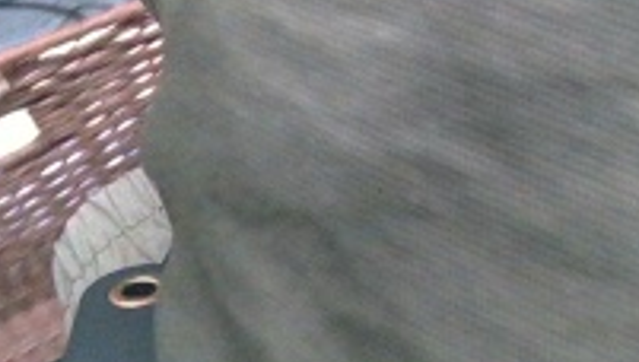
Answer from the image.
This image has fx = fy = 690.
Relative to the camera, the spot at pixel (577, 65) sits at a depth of 50 millimeters.
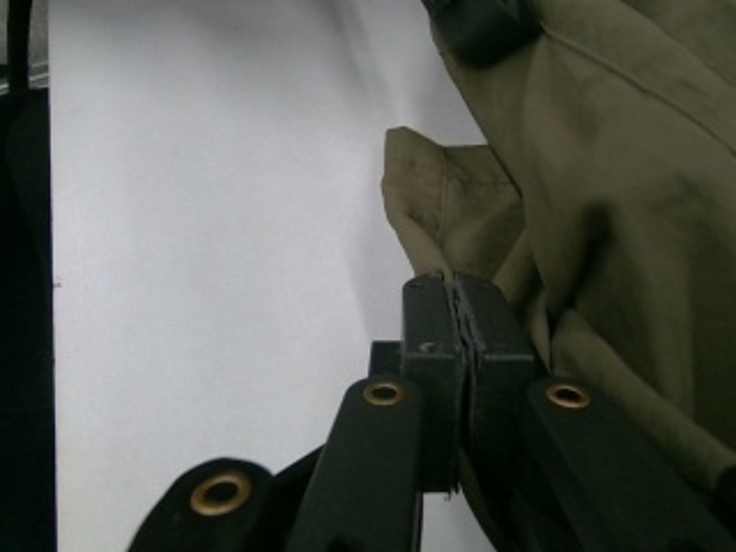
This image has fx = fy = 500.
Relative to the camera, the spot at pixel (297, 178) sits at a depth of 172 millimeters.
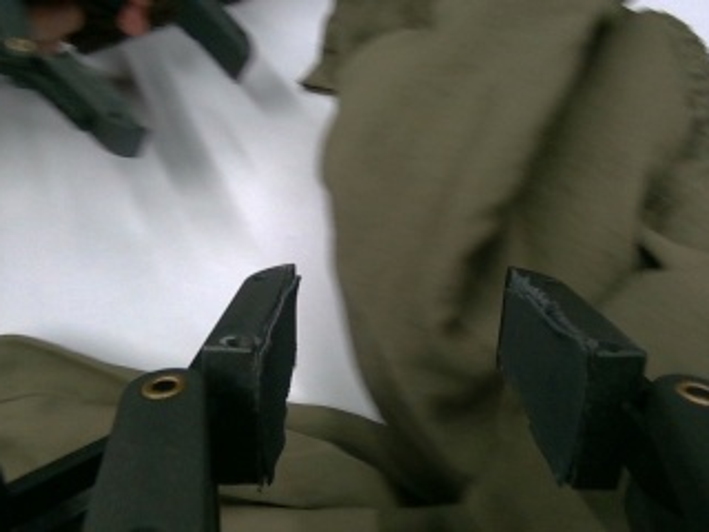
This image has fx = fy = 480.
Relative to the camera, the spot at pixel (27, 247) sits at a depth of 224 millimeters.
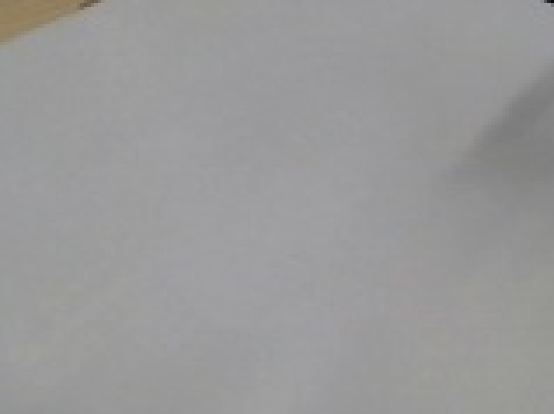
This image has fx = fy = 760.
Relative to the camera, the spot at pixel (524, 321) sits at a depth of 353 millimeters.
